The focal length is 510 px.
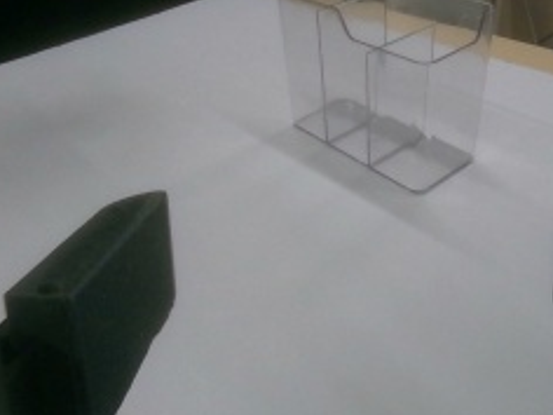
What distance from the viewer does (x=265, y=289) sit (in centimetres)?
27.5

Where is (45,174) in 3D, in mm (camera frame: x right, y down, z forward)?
(-164, -24, 376)

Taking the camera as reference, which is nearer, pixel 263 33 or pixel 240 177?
pixel 240 177

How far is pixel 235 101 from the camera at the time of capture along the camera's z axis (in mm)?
435

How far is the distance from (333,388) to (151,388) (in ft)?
0.272

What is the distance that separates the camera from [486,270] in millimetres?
266

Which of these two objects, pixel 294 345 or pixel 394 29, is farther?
pixel 394 29

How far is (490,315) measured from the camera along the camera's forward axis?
0.805ft

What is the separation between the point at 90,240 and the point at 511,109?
37.6 cm

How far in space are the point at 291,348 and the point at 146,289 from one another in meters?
0.172

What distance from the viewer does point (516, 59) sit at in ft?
1.589

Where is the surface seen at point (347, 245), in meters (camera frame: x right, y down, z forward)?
(0.042, 0.021, 0.292)

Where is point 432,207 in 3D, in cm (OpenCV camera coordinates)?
(9.6, 0.0, 30.7)

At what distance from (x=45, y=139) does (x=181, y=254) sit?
189 millimetres

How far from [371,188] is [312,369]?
0.433 feet

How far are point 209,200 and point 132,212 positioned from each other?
0.249 metres

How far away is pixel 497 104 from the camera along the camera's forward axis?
1.272 feet

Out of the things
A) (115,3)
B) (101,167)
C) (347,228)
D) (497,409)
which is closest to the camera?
(497,409)

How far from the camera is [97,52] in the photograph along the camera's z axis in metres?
0.548

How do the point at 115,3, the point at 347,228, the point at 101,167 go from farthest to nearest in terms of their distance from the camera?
1. the point at 115,3
2. the point at 101,167
3. the point at 347,228

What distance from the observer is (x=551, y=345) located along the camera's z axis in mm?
229

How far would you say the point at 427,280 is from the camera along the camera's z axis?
26.6 cm

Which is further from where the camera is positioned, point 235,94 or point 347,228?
point 235,94
